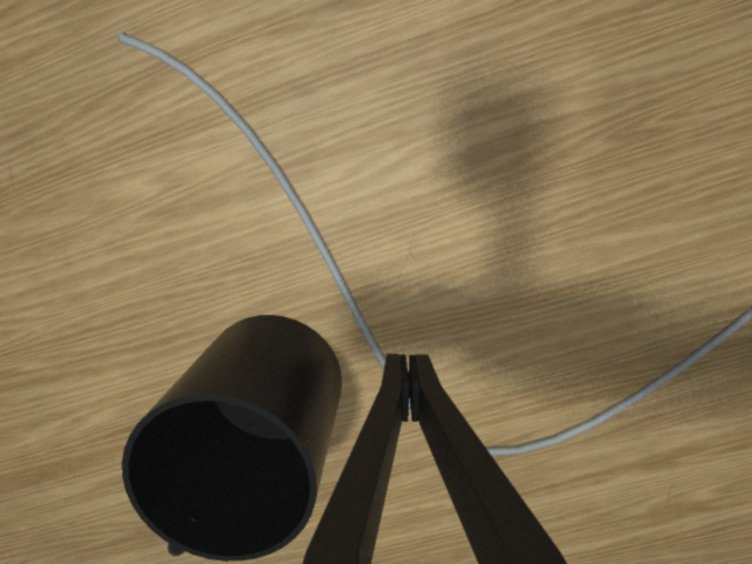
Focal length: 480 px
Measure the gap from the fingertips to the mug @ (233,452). Around 17.0 centimeters to the mug @ (233,452).
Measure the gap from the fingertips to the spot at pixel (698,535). Around 28.9 centimeters to the spot at pixel (698,535).
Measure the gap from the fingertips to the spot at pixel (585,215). Around 15.9 centimeters to the spot at pixel (585,215).
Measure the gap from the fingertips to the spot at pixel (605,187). Around 16.9 centimeters to the spot at pixel (605,187).
